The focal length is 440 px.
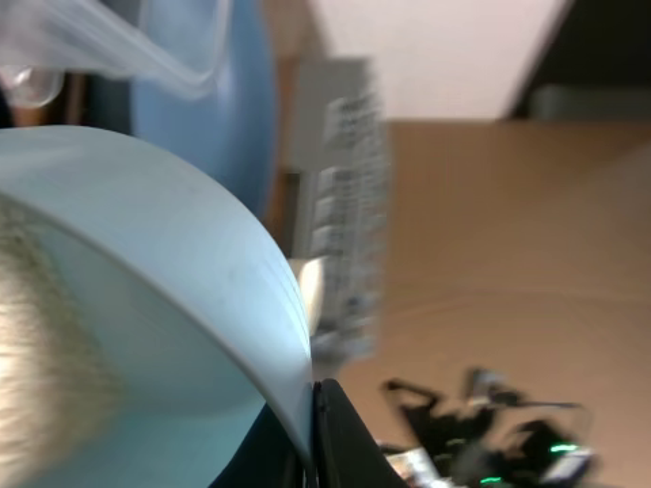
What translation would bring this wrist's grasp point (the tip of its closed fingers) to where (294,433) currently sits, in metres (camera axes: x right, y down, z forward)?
(0.001, -0.005, -0.029)

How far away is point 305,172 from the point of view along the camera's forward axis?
0.577 m

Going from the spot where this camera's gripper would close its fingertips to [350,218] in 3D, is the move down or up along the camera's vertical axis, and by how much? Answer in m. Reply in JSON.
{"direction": "up", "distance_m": 0.066}

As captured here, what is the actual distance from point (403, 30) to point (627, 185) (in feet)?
2.192

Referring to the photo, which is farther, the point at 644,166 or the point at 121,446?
the point at 644,166

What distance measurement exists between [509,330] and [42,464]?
1061 mm

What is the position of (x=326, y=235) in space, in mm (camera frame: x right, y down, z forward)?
(0, -11, 572)

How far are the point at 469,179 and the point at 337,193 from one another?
2.046 ft

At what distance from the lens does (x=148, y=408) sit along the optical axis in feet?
0.483

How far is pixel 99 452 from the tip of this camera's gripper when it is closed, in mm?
88

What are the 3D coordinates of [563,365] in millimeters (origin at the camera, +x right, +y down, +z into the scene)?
(538, 275, 1021)

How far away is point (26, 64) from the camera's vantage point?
0.636 feet

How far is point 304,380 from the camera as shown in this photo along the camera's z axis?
0.279 ft

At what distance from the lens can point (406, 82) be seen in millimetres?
905

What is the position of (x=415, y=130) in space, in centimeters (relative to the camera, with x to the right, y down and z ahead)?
(22.6, -28.6, 112.8)

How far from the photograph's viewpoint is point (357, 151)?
1.889ft

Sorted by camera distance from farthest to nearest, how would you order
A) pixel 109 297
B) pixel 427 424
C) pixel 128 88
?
pixel 427 424
pixel 128 88
pixel 109 297

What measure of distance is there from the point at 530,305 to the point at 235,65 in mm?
925

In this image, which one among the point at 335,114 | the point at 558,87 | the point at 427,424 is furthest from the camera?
the point at 558,87

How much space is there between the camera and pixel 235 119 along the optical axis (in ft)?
1.243

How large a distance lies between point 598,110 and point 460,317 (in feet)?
1.893

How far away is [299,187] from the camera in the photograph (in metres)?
0.578

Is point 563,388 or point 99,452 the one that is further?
point 563,388

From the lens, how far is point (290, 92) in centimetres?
59.0

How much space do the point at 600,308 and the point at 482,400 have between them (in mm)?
668

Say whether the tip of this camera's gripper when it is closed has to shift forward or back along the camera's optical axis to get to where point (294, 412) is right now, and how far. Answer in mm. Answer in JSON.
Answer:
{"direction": "back", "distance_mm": 25}
